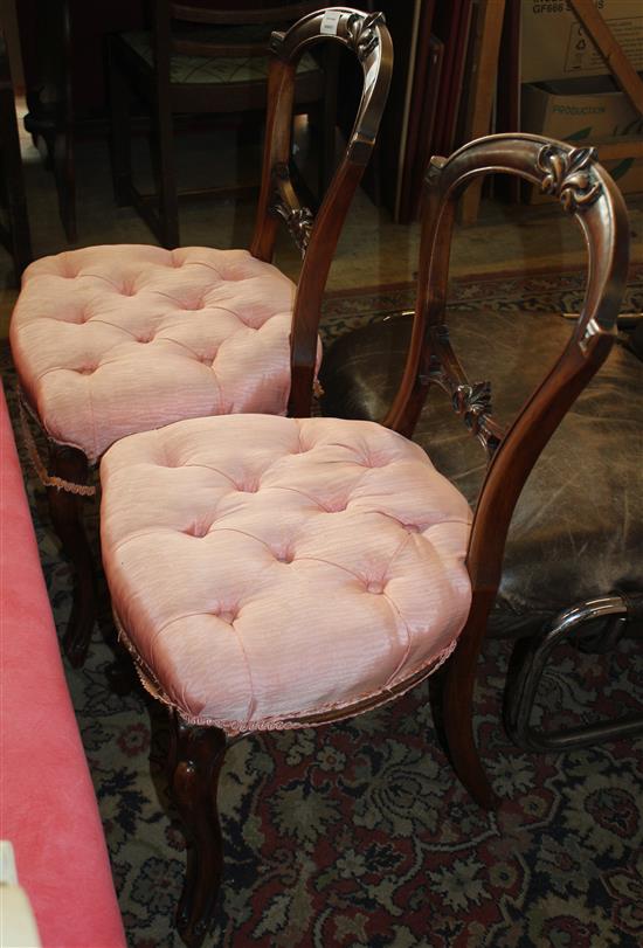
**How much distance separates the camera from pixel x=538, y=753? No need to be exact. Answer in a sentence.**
Looking through the camera, pixel x=538, y=753 is about 2.0 m away.

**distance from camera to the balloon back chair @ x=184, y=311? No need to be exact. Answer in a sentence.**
The balloon back chair @ x=184, y=311 has a depth from the camera of 2.1 m.

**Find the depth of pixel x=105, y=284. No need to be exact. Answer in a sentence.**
Pixel x=105, y=284 is at a depth of 2.2 m.

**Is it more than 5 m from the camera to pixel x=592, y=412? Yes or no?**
No

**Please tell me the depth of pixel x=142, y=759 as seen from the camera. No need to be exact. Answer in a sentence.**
The camera is separated from pixel x=142, y=759 by 2.0 m.

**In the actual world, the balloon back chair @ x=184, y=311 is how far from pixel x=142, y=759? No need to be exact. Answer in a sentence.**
The actual distance between the balloon back chair @ x=184, y=311 and pixel x=142, y=759 is close to 0.6 m.

